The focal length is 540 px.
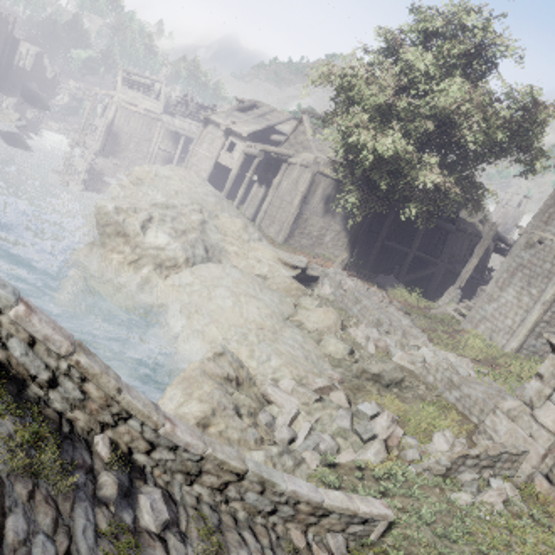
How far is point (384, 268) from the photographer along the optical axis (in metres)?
36.4

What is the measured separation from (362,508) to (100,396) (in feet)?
14.6

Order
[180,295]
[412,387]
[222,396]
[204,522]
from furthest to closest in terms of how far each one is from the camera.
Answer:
[180,295] > [412,387] > [222,396] > [204,522]

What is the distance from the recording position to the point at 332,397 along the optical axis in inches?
482

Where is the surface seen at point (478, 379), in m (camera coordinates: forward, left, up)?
(15.26, -5.64, -2.93)

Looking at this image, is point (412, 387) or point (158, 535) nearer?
point (158, 535)

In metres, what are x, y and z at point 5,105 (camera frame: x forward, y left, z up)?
(69.63, 35.02, 21.85)

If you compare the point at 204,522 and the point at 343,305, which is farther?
the point at 343,305

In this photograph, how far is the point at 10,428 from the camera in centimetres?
469

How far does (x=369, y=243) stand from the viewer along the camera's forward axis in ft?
117

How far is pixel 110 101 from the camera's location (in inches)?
2426

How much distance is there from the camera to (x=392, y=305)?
2342 cm

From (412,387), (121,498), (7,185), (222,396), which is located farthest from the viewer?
(7,185)

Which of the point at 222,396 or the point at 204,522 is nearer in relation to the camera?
the point at 204,522

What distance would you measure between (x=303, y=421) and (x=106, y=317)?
8.34 m

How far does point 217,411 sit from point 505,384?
988 centimetres

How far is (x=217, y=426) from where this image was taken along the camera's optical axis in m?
9.26

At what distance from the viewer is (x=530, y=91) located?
22.7m

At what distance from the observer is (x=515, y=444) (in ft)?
35.3

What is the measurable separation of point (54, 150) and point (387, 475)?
49.2 metres

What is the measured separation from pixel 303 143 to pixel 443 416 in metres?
26.7

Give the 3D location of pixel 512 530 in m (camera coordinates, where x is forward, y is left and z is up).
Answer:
(8.98, -3.96, -4.31)

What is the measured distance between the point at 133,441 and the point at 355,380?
27.5 feet
